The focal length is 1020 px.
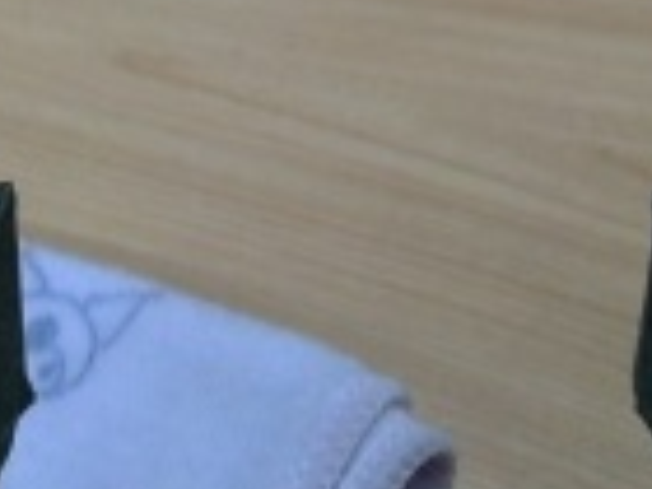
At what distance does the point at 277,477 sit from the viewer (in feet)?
0.441

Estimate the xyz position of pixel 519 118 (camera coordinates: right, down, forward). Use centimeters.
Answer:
(4.2, -2.8, 22.5)

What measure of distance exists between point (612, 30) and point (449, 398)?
0.342ft

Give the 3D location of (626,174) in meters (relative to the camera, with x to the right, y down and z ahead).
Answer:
(0.062, -0.015, 0.214)

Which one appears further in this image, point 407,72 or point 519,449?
point 407,72

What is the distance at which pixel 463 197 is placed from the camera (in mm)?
214

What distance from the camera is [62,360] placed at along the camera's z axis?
152mm

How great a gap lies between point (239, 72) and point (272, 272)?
59mm

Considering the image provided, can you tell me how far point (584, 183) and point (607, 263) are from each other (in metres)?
0.020

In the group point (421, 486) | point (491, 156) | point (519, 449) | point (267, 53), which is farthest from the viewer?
point (267, 53)

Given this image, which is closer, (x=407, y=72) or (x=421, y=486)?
(x=421, y=486)

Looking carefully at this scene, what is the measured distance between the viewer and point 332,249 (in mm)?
208

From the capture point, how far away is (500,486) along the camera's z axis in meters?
0.176

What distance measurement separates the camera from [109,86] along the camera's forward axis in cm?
24.1

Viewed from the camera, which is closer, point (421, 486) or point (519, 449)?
point (421, 486)

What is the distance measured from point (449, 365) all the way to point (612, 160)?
6.0cm

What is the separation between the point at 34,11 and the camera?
10.25 inches

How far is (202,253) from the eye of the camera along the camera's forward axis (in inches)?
8.25

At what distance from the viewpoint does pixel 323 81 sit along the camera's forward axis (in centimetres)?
23.7

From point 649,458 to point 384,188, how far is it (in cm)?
7.5

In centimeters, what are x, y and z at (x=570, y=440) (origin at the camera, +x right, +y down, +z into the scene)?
(4.2, 3.3, 18.1)

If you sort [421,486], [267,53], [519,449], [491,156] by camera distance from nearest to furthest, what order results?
[421,486], [519,449], [491,156], [267,53]

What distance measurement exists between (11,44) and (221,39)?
5.5 centimetres
